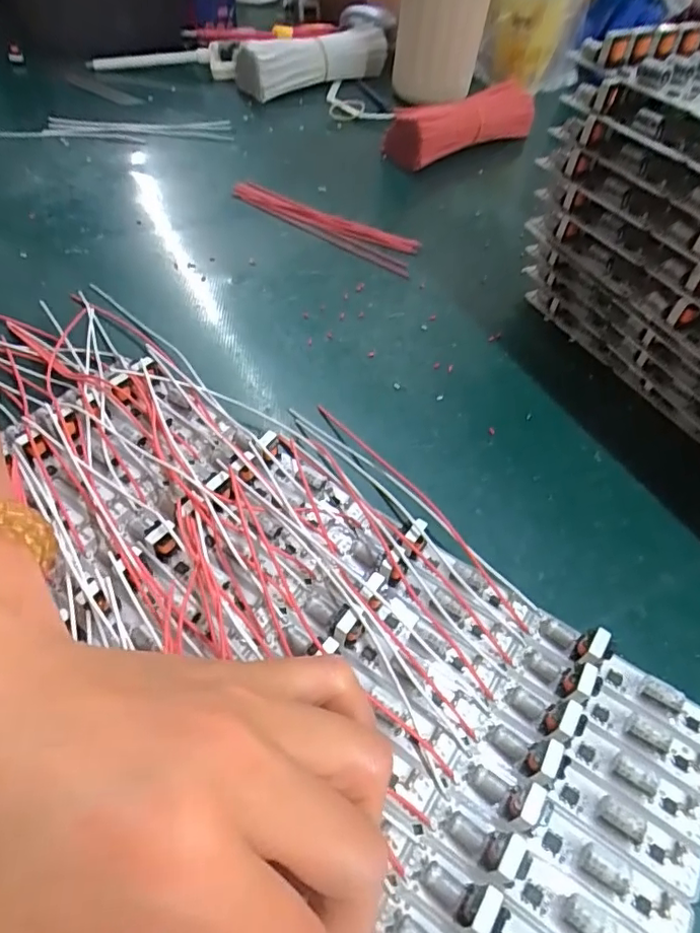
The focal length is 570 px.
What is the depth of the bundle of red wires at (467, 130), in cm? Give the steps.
Endpoints: (383, 147), (535, 106)
Real size ≈ 11.8 cm
Size in the image = √((535 - 383)² + (147 - 106)²) = 157 px
Distance from the camera = focal length · real size / size in the image = 570 · 11.8 / 157 = 42.8 cm
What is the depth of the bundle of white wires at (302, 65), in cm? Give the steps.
Endpoints: (234, 76), (387, 55)
Real size ≈ 13.0 cm
Size in the image = √((387 - 234)² + (76 - 55)²) = 154 px
Distance from the camera = focal length · real size / size in the image = 570 · 13.0 / 154 = 48.1 cm
